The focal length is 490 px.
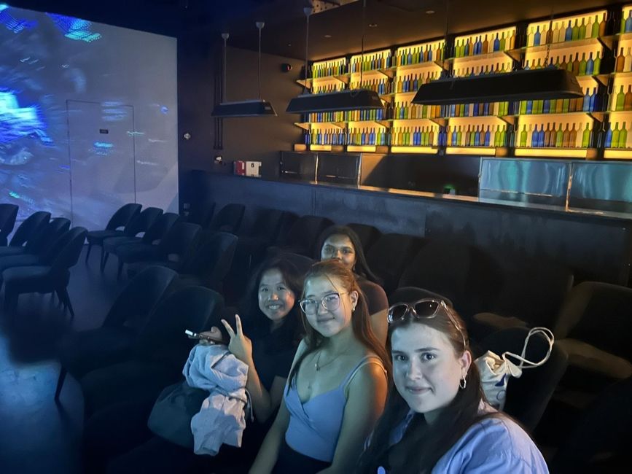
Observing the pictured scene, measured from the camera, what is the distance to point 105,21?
23.3 feet

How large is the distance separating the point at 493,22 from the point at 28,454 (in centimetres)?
622

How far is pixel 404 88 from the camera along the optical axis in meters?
7.34

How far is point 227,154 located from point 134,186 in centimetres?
162

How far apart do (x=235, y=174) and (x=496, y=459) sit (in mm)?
6823

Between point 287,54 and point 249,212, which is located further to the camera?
point 287,54

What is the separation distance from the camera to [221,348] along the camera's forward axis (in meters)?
1.92

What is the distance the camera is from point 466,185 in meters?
6.50

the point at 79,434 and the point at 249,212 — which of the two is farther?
the point at 249,212

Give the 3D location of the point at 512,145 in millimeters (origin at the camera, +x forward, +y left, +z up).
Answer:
(6180, -2479, 1152)

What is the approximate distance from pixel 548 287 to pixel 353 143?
569cm

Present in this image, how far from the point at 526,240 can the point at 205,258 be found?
2.56 metres

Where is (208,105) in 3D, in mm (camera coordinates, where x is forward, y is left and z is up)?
(8164, 1795, 2190)

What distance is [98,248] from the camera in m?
7.56

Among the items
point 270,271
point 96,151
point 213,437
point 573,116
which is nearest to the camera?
point 213,437

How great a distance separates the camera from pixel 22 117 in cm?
670

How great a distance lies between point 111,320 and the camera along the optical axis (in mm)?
3006

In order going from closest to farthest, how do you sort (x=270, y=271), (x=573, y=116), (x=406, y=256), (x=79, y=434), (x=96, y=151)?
1. (x=270, y=271)
2. (x=79, y=434)
3. (x=406, y=256)
4. (x=573, y=116)
5. (x=96, y=151)

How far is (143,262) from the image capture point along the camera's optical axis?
4840 mm

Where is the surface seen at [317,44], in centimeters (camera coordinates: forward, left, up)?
(773, -2, 303)

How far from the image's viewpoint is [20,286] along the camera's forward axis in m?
4.08

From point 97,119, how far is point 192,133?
1449 mm
